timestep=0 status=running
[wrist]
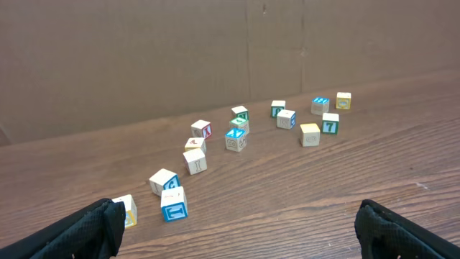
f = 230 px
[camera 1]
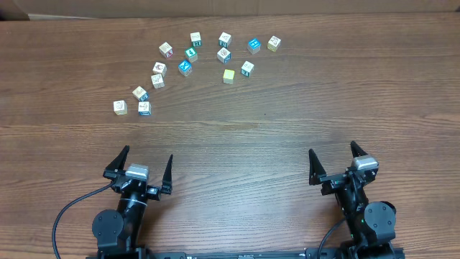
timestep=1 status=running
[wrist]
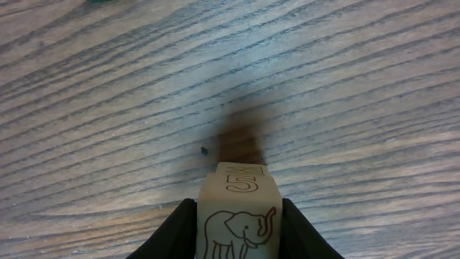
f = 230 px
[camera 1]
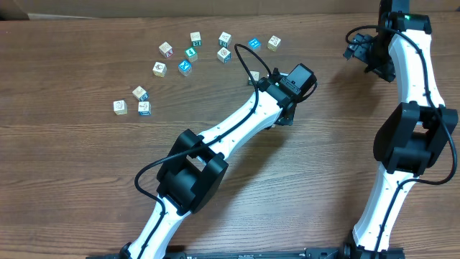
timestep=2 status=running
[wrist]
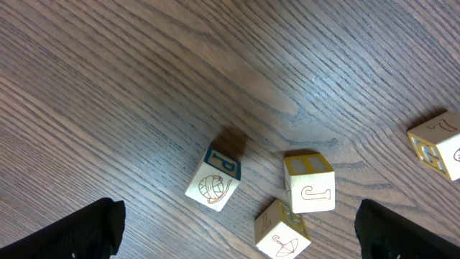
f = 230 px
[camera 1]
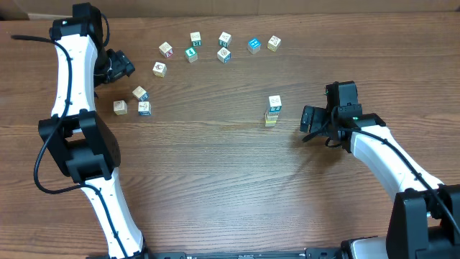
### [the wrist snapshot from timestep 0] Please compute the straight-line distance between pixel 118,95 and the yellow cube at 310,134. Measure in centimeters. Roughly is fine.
47 centimeters

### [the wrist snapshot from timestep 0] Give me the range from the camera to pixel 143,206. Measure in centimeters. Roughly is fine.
34 centimeters

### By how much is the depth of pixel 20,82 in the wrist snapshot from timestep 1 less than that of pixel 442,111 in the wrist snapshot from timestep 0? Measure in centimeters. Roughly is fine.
34 centimeters

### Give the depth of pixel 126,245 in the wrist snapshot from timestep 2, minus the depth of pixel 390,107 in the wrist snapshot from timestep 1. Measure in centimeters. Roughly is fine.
9 centimeters

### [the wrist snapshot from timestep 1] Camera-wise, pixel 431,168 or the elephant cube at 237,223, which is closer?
The elephant cube at 237,223

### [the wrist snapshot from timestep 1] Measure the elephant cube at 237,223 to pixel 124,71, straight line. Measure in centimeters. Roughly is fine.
11 centimeters

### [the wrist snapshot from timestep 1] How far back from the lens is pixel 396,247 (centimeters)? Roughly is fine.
15 centimeters

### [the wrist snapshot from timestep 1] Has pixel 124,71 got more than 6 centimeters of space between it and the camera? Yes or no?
Yes

